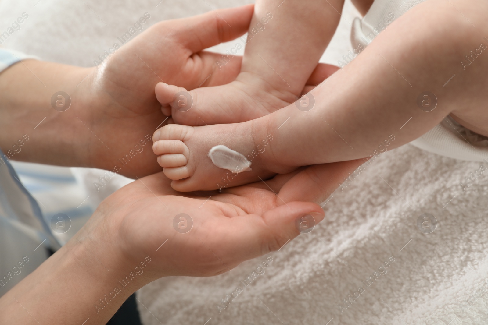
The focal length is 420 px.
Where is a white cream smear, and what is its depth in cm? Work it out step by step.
Position in the image: (229, 159)
Opposite edges: (208, 151), (250, 168)
Span in the image = sqrt((250 - 208)^2 + (168 - 151)^2) = 45 px
True span ≈ 2.6 cm
Depth = focal length * true span / span in the image = 420 * 2.6 / 45 = 24.3 cm
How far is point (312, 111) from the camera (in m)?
0.215
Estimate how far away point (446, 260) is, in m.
0.256
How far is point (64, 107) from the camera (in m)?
0.292
